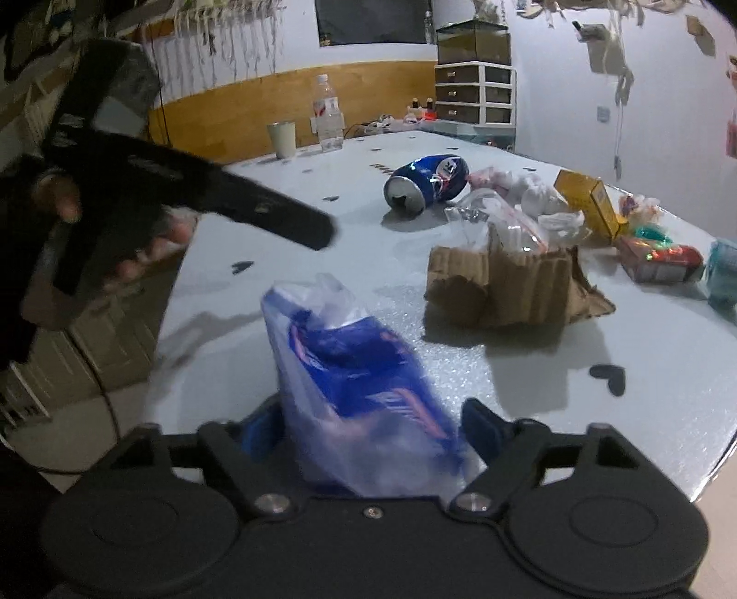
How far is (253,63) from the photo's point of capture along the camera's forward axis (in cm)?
142.0

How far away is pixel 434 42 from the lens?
1476 mm

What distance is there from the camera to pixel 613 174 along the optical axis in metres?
0.899

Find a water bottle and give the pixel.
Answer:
(328,115)

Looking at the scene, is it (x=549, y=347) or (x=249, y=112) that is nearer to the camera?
(x=549, y=347)

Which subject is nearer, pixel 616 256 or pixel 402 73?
pixel 616 256

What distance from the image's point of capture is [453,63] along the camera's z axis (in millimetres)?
1193

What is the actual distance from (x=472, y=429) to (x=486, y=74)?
61.16 inches

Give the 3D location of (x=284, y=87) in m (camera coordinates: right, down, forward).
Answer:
(-0.491, -1.245, 1.489)

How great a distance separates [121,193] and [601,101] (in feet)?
4.313

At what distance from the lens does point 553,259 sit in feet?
0.606

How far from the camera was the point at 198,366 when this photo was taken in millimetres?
237

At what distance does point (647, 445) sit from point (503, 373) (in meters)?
0.104

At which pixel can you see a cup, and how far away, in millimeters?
(282,138), 856 millimeters

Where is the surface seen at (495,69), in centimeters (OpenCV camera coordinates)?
(51.8, -108.6, 112.9)

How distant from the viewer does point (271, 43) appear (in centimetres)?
138.0

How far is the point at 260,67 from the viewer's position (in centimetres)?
143.5

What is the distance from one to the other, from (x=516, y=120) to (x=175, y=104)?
1829 millimetres

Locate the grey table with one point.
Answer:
(644,392)

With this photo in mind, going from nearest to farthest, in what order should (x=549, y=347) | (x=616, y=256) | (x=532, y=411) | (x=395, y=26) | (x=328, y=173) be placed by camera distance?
(x=532, y=411) → (x=549, y=347) → (x=616, y=256) → (x=328, y=173) → (x=395, y=26)

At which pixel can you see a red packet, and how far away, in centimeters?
[663,263], 24.5 centimeters
